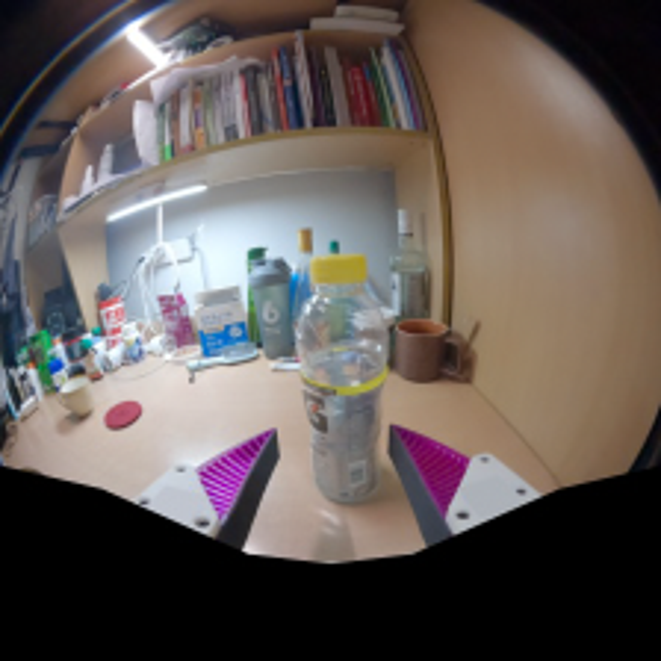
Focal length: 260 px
Edge to edge, the bottle located at 346,364 spans 6.2 cm.
In the depth comparison of the brown mug and the bottle located at 346,364, the closer one is the bottle.
Taking depth into account, the red disc located at 125,414 and the bottle located at 346,364 are 44.7 cm apart.
In camera coordinates, the red disc has a depth of 33.8 cm.
